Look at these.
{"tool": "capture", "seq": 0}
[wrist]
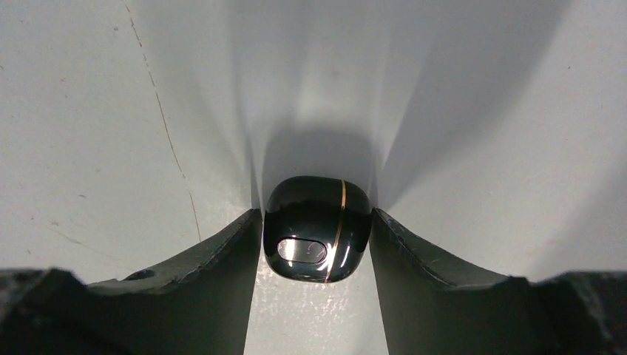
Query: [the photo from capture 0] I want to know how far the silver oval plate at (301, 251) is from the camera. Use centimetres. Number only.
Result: 12.9
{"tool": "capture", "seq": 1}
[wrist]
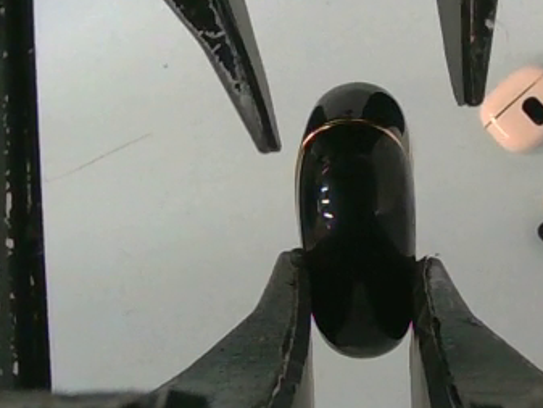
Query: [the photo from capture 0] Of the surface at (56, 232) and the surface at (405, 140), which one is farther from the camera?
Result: surface at (56, 232)
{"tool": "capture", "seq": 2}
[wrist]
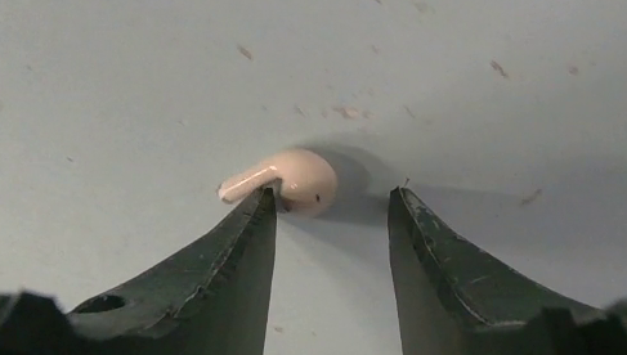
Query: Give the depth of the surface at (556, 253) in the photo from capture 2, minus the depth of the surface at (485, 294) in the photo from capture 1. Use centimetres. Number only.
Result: -26.2
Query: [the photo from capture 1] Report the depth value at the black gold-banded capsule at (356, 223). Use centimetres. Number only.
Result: 12.5
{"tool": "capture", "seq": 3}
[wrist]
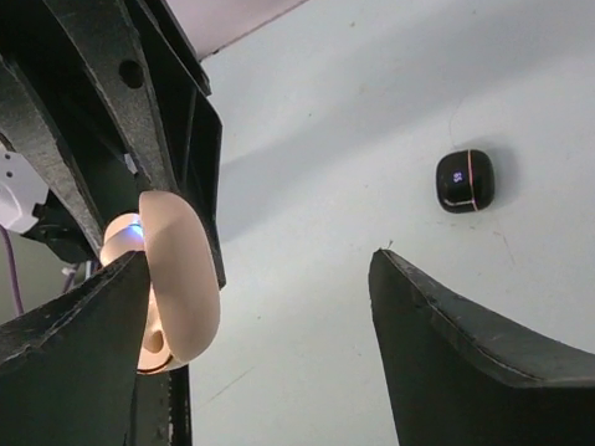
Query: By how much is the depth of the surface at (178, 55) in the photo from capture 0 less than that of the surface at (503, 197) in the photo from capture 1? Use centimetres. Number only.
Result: 31.2
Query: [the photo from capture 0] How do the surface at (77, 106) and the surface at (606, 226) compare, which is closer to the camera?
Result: surface at (77, 106)
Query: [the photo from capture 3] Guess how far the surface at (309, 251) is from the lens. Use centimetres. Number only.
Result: 50.5
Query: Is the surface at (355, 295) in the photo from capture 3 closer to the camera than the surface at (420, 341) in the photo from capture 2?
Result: no
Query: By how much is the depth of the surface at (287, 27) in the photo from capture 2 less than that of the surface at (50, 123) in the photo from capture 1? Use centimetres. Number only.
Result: 34.0
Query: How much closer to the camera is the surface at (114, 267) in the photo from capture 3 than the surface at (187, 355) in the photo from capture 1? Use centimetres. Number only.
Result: 31.4
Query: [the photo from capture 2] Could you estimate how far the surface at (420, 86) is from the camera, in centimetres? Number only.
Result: 13.5
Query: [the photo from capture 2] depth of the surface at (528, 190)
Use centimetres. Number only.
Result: 14.6
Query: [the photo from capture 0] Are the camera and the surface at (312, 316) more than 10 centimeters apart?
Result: yes
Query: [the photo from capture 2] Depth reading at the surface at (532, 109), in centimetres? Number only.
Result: 13.6
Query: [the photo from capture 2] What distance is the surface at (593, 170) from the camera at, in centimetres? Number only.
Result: 14.2
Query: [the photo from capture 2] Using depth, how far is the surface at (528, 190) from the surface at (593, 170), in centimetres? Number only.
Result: 1.7
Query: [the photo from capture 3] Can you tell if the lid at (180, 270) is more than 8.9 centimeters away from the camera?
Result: yes
